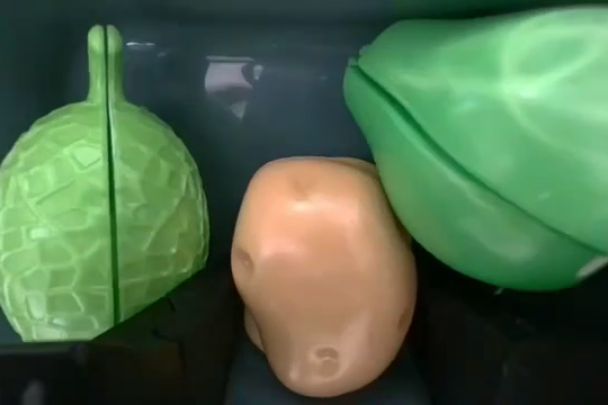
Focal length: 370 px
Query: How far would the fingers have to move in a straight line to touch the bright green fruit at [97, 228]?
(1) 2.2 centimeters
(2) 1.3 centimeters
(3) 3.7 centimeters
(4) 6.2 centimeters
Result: (4)
